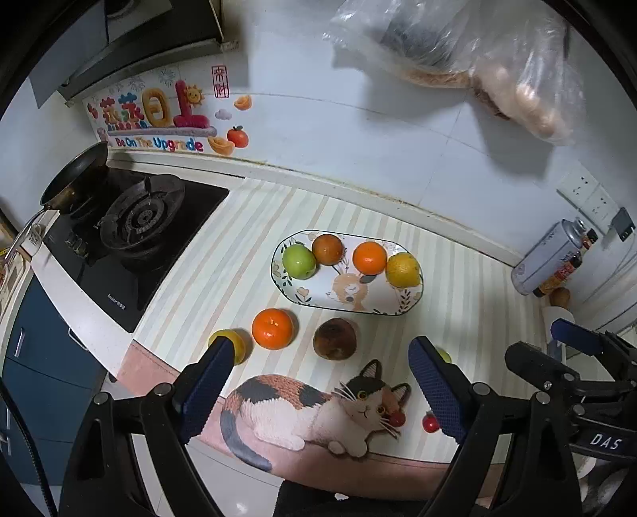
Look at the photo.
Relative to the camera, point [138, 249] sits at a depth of 0.44 meters.
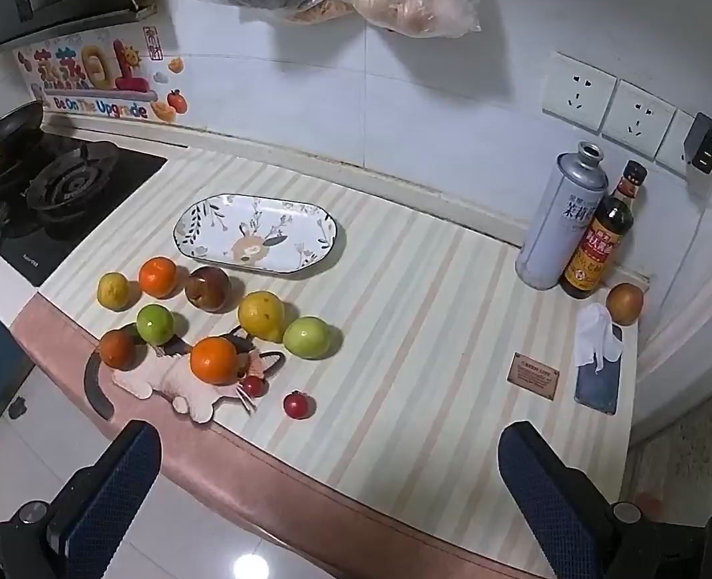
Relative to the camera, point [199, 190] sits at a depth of 0.75 meters.
